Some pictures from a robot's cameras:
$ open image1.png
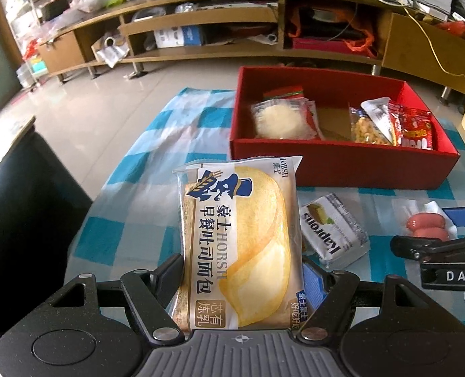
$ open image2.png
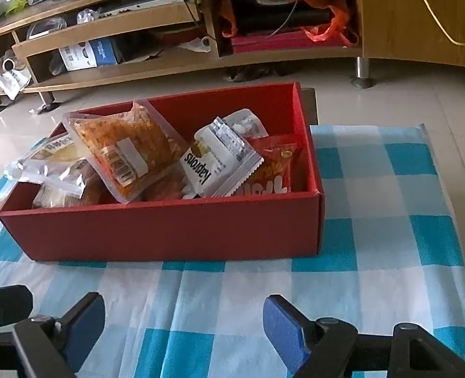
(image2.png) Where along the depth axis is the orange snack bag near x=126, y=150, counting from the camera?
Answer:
293 mm
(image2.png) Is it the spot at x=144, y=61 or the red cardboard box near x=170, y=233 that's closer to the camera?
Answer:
the red cardboard box near x=170, y=233
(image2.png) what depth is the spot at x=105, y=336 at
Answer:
259 mm
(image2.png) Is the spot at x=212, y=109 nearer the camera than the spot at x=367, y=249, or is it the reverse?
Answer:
the spot at x=367, y=249
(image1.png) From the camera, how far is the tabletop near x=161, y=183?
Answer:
309 mm
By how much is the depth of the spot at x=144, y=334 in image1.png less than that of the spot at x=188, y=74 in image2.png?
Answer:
1126 mm
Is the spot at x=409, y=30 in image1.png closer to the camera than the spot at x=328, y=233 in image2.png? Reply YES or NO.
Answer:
NO
